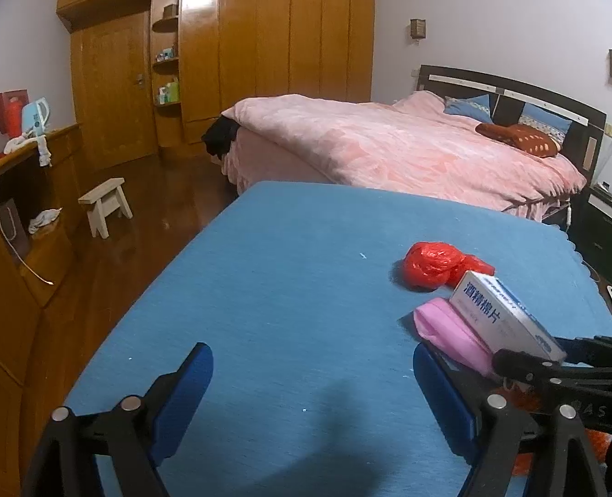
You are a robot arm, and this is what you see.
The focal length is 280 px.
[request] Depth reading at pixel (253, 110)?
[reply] Roughly 4.1 ft.
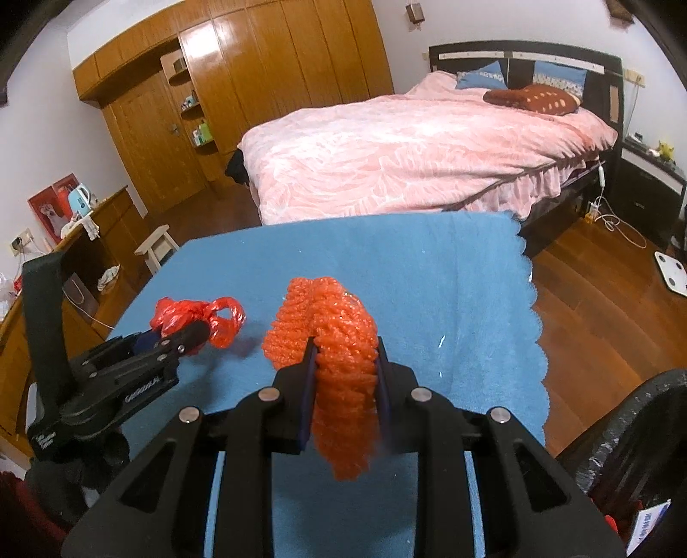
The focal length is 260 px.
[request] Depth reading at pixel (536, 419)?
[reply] Roughly 0.4 ft.
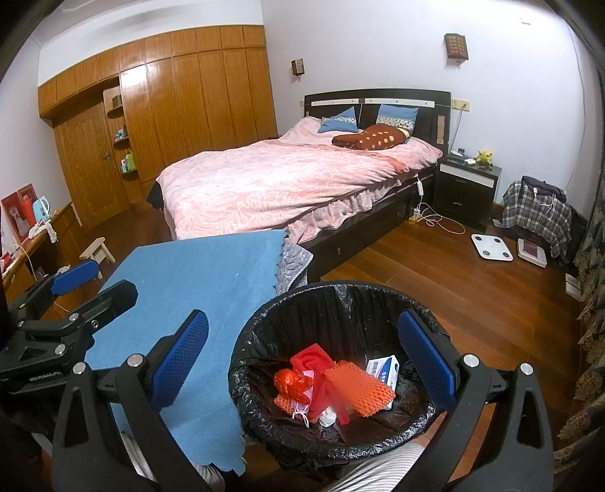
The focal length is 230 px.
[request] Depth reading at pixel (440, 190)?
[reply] Roughly 5.1 ft.
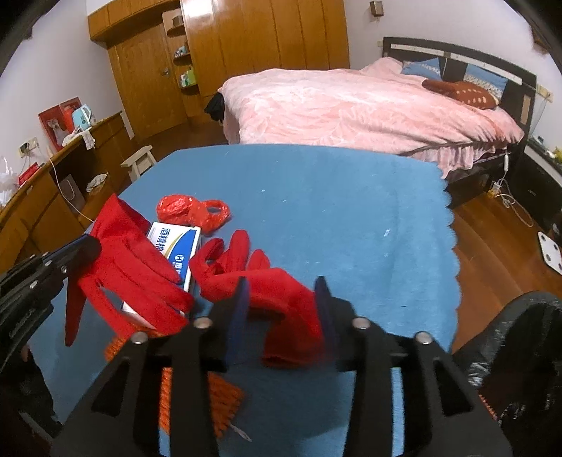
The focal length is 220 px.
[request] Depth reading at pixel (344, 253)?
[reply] Roughly 0.7 ft.
